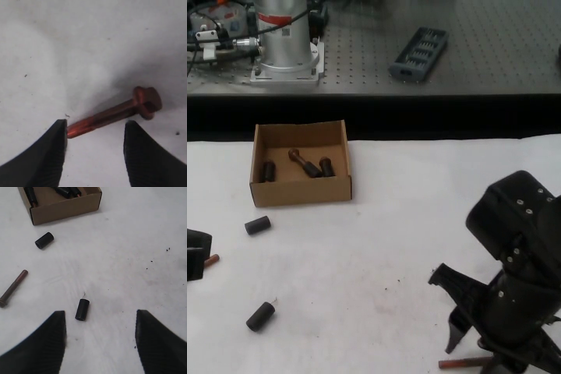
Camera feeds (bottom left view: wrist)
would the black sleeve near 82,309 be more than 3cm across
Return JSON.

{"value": false}

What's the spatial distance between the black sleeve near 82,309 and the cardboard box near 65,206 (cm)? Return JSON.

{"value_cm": 20.5}

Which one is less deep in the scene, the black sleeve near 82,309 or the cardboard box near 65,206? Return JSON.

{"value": "black sleeve"}

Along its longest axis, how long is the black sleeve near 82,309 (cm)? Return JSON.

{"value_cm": 3.6}

